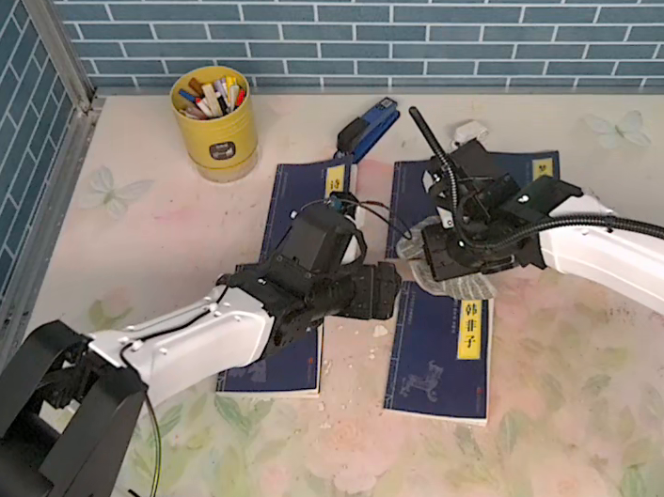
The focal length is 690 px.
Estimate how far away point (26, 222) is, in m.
1.103
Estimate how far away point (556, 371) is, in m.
0.913
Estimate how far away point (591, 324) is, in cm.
95.5
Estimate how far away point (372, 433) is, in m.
0.860
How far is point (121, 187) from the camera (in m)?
1.097
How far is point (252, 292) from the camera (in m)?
0.648
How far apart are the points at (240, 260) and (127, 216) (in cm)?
20.5
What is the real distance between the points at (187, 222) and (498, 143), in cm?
51.7
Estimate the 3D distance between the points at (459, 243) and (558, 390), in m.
0.277
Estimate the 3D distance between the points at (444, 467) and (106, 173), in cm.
68.9
